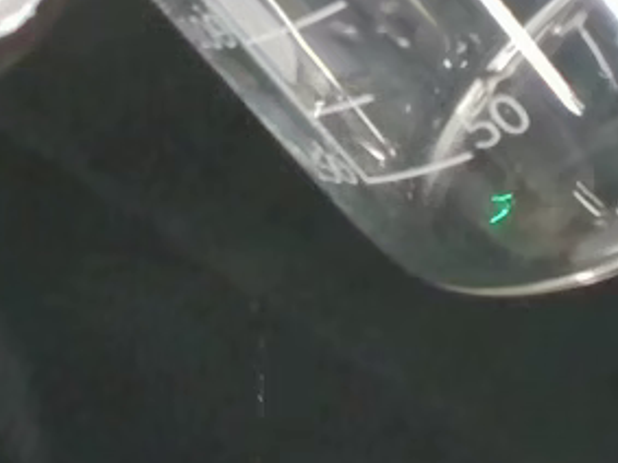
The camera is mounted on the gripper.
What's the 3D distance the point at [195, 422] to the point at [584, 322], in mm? 105 millimetres
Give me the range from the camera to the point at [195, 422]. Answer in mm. 293 millimetres
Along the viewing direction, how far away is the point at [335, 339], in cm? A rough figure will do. 31 centimetres
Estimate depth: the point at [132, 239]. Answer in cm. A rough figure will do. 28 centimetres
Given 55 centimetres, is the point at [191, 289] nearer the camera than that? Yes
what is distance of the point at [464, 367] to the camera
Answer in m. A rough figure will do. 0.32 metres
